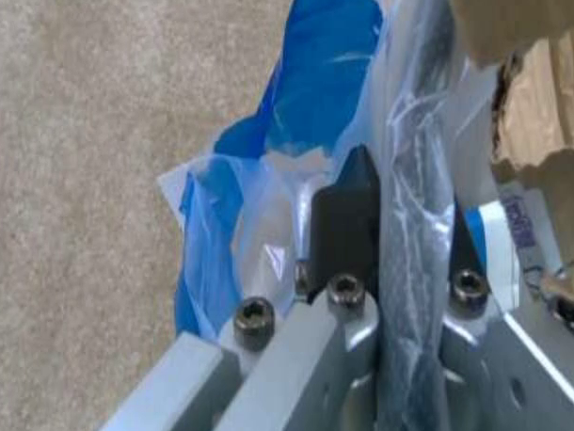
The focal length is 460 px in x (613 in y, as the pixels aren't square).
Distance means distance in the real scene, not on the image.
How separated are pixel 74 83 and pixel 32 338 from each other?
17.5cm

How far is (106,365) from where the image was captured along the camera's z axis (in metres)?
0.378

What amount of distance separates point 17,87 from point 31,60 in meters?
0.024

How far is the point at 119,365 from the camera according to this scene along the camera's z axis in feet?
1.247

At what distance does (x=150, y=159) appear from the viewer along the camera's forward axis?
0.430 meters

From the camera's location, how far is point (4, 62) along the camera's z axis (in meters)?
0.435

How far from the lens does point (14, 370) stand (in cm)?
36.9

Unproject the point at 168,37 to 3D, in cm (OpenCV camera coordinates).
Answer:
(-11.7, -13.5, 46.8)

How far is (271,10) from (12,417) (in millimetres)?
359

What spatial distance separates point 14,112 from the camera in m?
0.424

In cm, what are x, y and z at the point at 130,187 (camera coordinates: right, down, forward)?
(-13.7, -1.9, 42.0)

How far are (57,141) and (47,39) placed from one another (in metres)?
0.084

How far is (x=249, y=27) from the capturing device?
0.485 metres

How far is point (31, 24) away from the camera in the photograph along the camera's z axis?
17.69 inches

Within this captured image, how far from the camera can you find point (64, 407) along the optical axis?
367 mm

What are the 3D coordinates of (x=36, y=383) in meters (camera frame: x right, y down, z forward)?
(-0.187, 0.094, 0.368)
